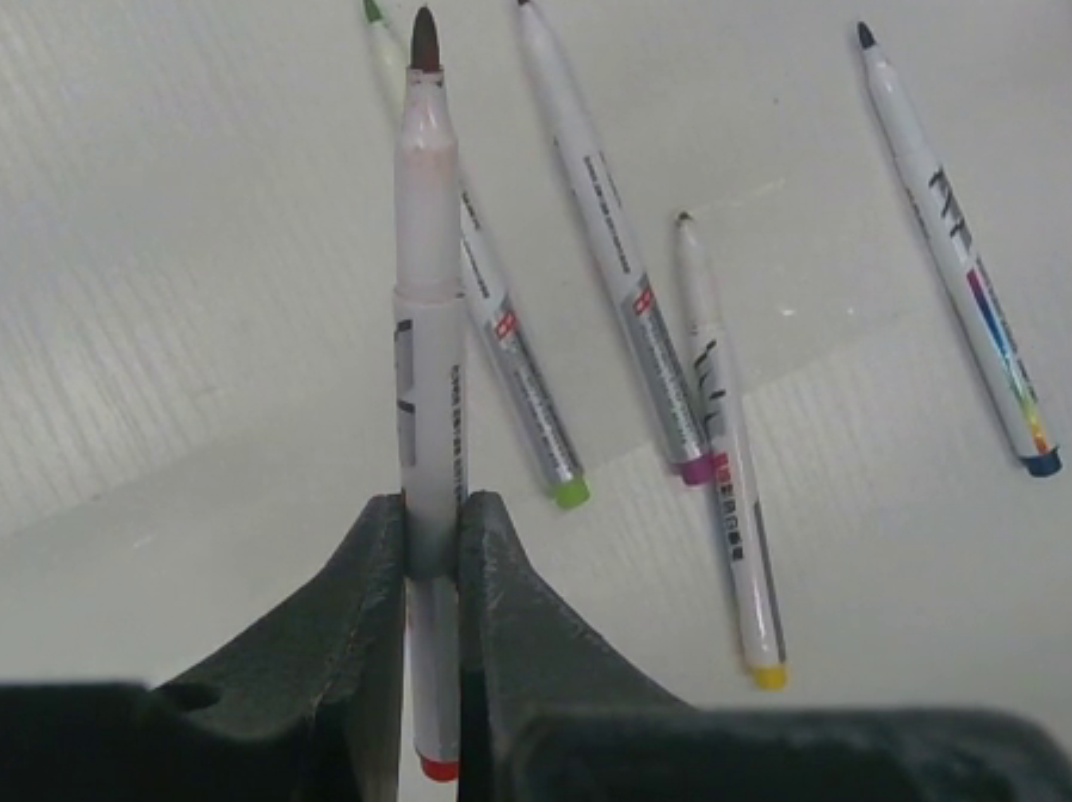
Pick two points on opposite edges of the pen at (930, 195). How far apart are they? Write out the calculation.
True size ~ 13.4 cm
Edges: (860, 25), (1047, 474)
Apparent size = sqrt((1047 - 860)**2 + (474 - 25)**2) = 486 px
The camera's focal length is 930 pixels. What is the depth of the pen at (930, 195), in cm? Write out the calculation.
Distance = focal length * true size / apparent size = 930 * 13.4 / 486 = 25.6 cm
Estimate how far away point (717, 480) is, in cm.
24.4
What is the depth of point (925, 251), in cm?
25.3
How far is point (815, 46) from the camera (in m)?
0.243
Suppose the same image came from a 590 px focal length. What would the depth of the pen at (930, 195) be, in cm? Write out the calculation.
Distance = focal length * true size / apparent size = 590 * 13.4 / 486 = 16.3 cm
